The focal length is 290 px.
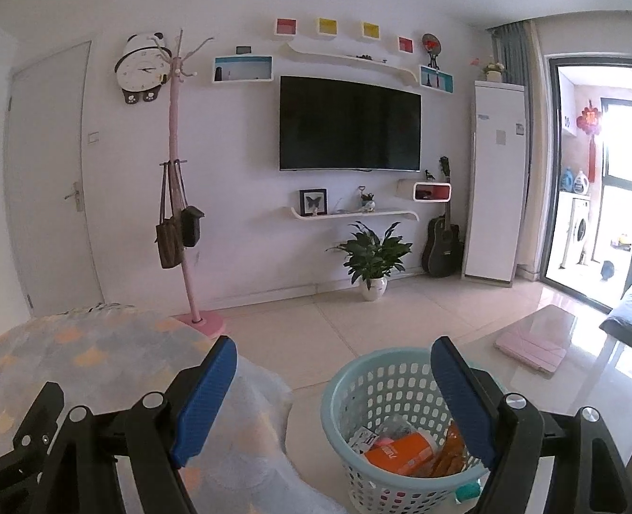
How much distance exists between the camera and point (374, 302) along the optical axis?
1.933 metres

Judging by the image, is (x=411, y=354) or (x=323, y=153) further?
(x=323, y=153)

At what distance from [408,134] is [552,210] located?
1.470 m

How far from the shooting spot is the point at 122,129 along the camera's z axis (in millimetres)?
1364

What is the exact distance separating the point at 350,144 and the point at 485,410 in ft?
6.258

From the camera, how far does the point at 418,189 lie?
78.99 inches

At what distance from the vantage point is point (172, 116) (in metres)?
1.283

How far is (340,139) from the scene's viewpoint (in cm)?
176.6

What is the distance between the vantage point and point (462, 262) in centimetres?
227.7

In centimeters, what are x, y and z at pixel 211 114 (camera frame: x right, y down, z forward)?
(-62.9, -84.3, 150.8)

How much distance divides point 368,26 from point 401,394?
86.22 inches

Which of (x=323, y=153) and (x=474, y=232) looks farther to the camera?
(x=474, y=232)

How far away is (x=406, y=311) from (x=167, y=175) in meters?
1.675

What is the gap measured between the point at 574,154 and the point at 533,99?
1.283 m

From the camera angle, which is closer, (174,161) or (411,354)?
(411,354)

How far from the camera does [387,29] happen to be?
1.621 meters

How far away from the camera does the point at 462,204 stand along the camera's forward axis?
227.6cm

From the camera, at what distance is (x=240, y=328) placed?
5.439ft

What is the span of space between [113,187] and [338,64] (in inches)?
64.04

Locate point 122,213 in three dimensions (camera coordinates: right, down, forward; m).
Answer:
(-1.206, -0.278, 1.517)

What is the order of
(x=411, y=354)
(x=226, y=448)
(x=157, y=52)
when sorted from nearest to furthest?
(x=226, y=448) → (x=411, y=354) → (x=157, y=52)

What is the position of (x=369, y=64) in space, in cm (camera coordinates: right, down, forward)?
(33.5, -131.0, 164.4)

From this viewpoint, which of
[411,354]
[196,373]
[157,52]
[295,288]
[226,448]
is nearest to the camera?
[196,373]
